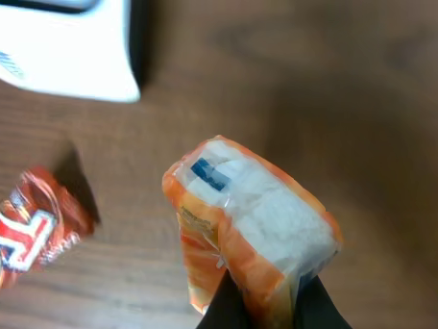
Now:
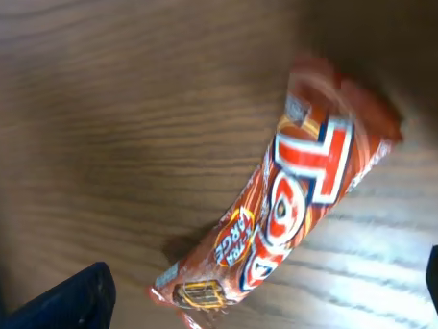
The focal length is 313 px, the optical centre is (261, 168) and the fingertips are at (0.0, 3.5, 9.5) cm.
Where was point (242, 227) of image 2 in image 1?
out of view
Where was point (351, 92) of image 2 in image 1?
[63, 198]
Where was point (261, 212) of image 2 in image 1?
out of view
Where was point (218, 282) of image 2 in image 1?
out of view
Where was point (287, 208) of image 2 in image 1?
out of view
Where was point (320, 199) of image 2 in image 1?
[13, 265]
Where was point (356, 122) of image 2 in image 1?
[60, 216]
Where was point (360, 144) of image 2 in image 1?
[56, 232]
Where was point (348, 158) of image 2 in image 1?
[47, 239]
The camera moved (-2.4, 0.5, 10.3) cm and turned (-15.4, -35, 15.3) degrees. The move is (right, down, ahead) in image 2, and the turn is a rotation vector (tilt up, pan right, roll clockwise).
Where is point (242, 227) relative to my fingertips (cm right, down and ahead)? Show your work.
Same point in image 1: out of view, so can't triangulate
Depth ≈ 16.1 cm
Right of the camera = (x − centre x) × depth / focal length = (242 − 261) × 16.1 / 313 = -1.0 cm
Down from the camera = (y − centre y) × depth / focal length = (227 − 168) × 16.1 / 313 = 3.0 cm
From the fingertips = (right, down, depth) − fingertips = (-1.0, 3.0, 16.1) − (0.0, 3.5, 9.5) = (-1.0, -0.5, 6.6) cm
Would the fingertips close on that exact spot? no
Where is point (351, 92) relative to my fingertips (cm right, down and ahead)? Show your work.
Same point in image 1: (63, 198)
Lens distortion: small
Without the rotation = (63, 198) rotated by (15.4, 35, -15.3) degrees = (276, 133)
Shift in x = 276 − 351 = -75 px
Pixels from centre = 276 − 261 = 15 px
Depth = (focal length × move right − pixels from centre × move ahead) / shift = (313 × (-2.4) − 15 × 10.3) / (-75) = (-751.2 − 154.5) / (-75) = -905.7 / (-75) = 12.1 cm
Right of the camera = (x − centre x) × depth / focal length = (351 − 261) × 12.1 / 313 = 3.5 cm
Down from the camera = (y − centre y) × depth / focal length = (92 − 168) × 12.1 / 313 = -2.9 cm
From the fingertips = (right, down, depth) − fingertips = (3.5, -2.9, 12.1) − (0.0, 3.5, 9.5) = (3.5, -6.4, 2.6) cm
Would the fingertips close on that exact spot? no
